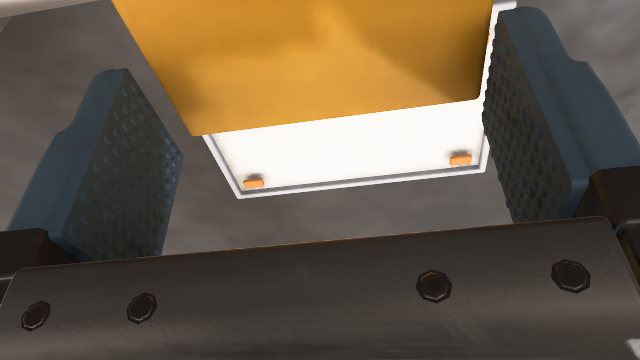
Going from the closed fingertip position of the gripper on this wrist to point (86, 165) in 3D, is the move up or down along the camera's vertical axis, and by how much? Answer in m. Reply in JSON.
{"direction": "down", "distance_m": 0.021}

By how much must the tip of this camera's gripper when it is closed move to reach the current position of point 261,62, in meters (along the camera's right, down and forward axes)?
(-0.014, -0.007, -0.008)

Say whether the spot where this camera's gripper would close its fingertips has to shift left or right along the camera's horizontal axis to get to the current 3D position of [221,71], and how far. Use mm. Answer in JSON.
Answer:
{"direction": "left", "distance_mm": 26}

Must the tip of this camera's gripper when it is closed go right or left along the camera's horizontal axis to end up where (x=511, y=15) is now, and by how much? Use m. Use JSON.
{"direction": "right", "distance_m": 0.046}

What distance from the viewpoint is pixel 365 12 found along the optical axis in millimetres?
109

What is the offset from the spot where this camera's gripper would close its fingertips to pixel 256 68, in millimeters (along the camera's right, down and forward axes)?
(-16, -6, -7)

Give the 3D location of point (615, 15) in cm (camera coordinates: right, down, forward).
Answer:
(19.0, -10.6, 29.0)

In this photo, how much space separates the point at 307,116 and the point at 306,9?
1.41 inches

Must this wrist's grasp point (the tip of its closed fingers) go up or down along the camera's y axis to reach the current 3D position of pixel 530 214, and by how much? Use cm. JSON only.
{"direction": "down", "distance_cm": 3.2}

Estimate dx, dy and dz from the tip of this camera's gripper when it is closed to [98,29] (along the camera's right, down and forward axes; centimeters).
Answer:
(-14.4, -7.4, 16.6)

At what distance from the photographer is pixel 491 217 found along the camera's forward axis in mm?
482

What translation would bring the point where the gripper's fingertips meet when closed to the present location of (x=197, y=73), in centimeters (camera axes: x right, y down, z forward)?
(-3.2, -0.5, -0.6)

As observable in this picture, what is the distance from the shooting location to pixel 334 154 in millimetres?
382

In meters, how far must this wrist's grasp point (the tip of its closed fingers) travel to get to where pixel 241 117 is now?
0.024

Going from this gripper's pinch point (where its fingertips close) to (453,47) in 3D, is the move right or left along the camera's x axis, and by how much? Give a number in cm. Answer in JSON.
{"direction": "right", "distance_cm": 3.6}

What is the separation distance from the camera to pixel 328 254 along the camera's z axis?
68 millimetres

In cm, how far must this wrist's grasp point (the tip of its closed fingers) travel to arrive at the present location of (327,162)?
26.2

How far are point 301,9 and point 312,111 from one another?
0.111 ft

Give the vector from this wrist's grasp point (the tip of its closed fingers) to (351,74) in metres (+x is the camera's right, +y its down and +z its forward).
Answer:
(0.010, -0.005, -0.005)

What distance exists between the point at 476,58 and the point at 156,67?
3.37 inches
